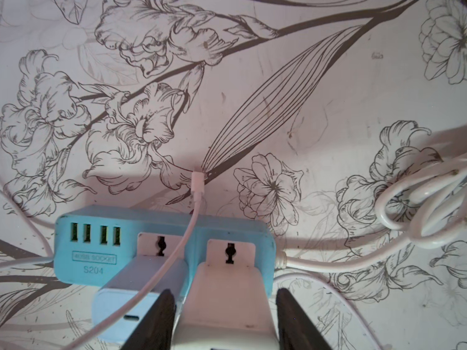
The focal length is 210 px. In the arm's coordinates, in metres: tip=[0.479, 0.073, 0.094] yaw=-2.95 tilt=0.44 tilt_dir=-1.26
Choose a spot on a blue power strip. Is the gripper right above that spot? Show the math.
Blue power strip: at (87, 263)
Going straight down, the gripper lands at: (228, 264)
Gap right in the image ≈ -0.103 m
Gap up in the image ≈ -0.006 m
Image right, in the arm's axes = (cos(yaw), sin(yaw)) = (cos(-2.95), sin(-2.95)) = (-0.982, -0.190)
Image up, in the arm's axes = (-sin(yaw), cos(yaw)) = (0.190, -0.982)
Move = gap right × image right + gap up × image up = -0.103 × (-0.982, -0.190) + (-0.006) × (0.190, -0.982) = (0.100, 0.025) m
Goal = tip + move = (0.479, 0.073) + (0.100, 0.025) = (0.579, 0.098) m
Distance to move = √(0.100² + 0.025²) = 0.103 m
Lined up (within 0.02 m)? 0.103 ≥ 0.02, so no
